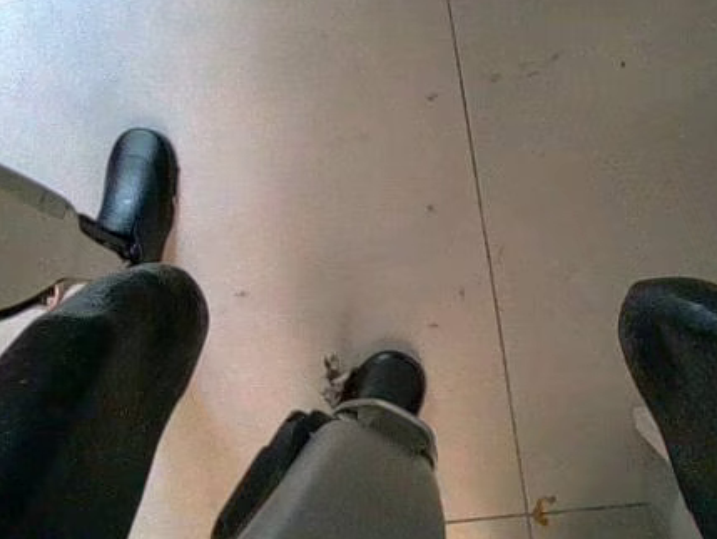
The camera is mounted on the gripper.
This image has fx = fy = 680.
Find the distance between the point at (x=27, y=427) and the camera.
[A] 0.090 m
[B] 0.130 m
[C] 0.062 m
C
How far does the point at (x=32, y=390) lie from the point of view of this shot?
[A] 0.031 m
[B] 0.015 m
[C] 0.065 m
C
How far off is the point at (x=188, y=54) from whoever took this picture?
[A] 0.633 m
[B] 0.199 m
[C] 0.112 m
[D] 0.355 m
A
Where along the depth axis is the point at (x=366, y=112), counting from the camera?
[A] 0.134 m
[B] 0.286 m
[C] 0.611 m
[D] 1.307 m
C
